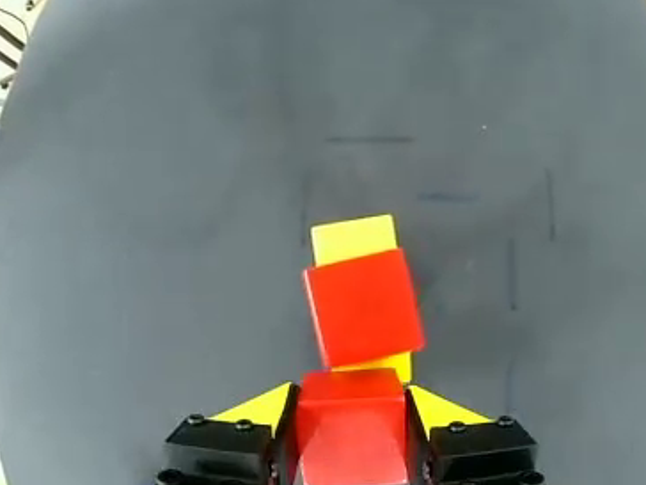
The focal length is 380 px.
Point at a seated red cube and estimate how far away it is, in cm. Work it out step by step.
Position in the image: (359, 306)
Edges: (353, 258), (377, 362)
Size in the image = sqrt((377 - 353)^2 + (362 - 258)^2) = 107 px
Actual size ≈ 3.1 cm
Depth = focal length * actual size / size in the image = 380 * 3.1 / 107 = 11.0 cm
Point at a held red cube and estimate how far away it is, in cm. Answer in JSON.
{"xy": [352, 441], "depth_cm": 9.4}
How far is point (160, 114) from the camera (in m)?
0.228
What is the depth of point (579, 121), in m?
0.238
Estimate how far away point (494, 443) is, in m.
0.070
